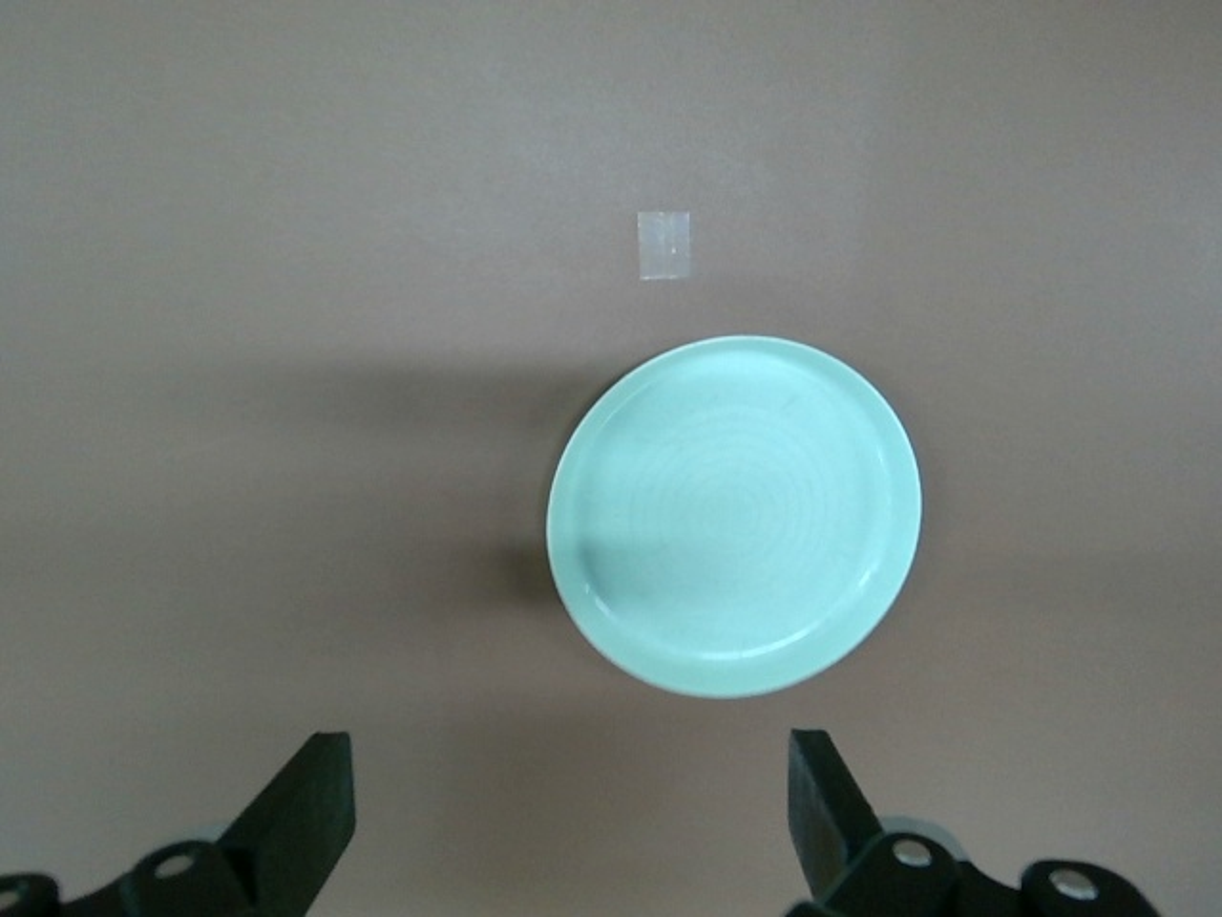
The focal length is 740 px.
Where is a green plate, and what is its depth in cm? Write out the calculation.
Position in the image: (736, 501)
Edge pixels: (548, 516), (919, 516)
Size in the image = 919 - 548 = 371 px
Physical size ≈ 18.3 cm
Distance = focal length × physical size / size in the image = 740 × 18.3 / 371 = 36.5 cm
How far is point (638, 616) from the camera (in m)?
0.382
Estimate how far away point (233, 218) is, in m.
0.321
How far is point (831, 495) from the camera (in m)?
0.374
